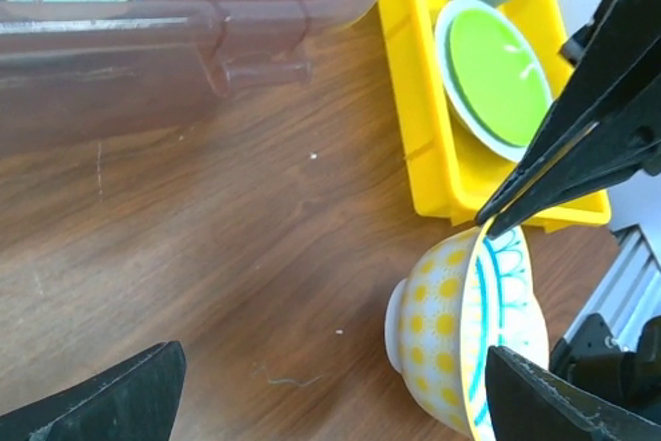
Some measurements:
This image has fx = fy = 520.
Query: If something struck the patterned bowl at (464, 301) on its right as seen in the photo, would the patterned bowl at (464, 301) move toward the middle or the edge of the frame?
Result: The middle
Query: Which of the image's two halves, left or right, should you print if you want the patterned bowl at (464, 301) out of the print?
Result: Left
